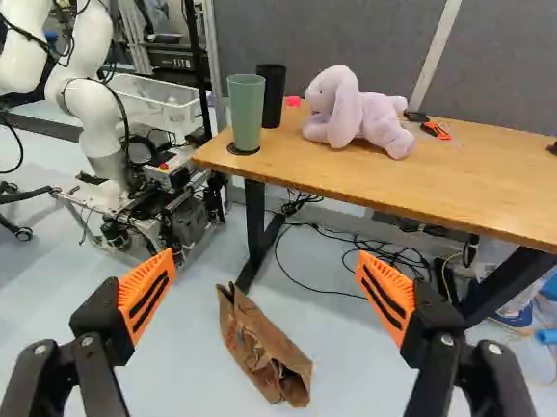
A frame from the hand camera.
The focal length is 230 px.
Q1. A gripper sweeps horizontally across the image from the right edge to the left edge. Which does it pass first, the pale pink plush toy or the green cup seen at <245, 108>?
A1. the pale pink plush toy

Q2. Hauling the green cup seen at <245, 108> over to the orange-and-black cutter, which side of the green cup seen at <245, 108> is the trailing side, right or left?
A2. left

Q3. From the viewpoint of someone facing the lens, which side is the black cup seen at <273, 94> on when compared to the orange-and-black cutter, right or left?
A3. right

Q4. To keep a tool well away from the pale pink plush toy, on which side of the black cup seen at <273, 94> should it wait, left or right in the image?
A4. left

